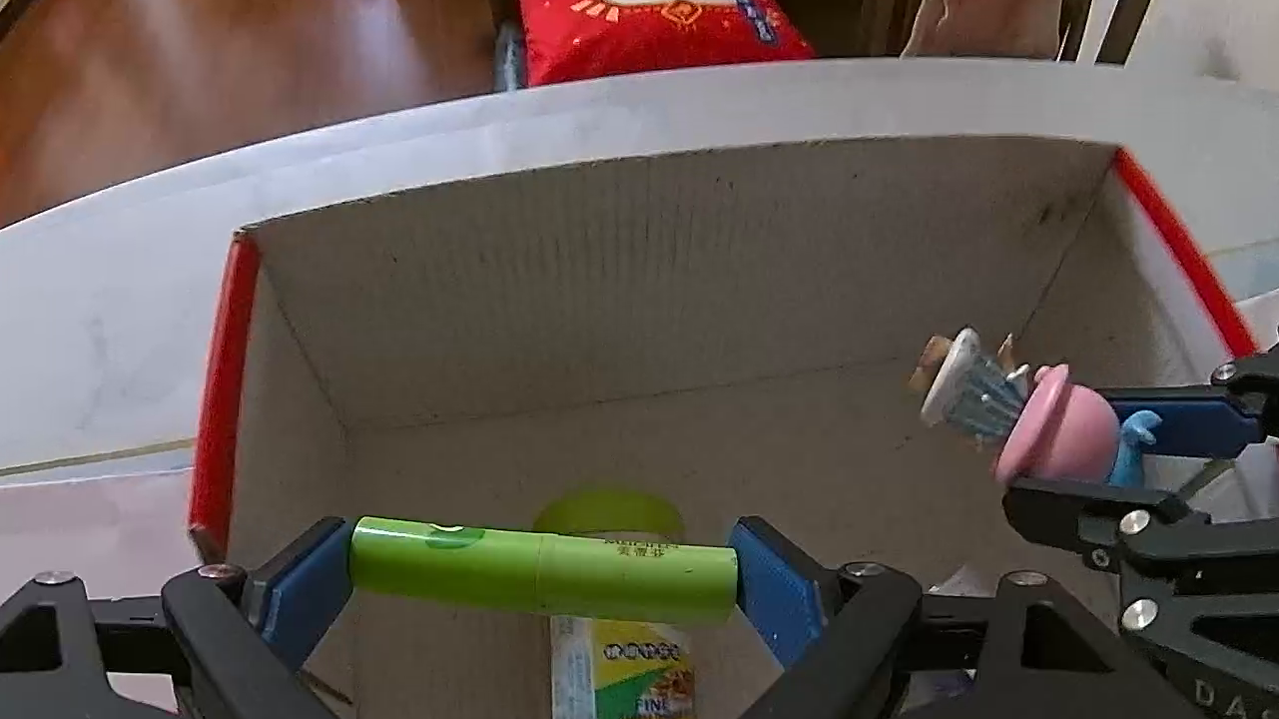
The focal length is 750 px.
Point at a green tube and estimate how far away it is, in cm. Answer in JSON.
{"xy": [396, 557], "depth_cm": 13.7}
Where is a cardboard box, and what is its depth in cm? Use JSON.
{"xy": [707, 332], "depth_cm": 24.2}
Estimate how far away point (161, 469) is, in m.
0.269
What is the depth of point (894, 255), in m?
0.221
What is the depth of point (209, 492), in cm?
14.4
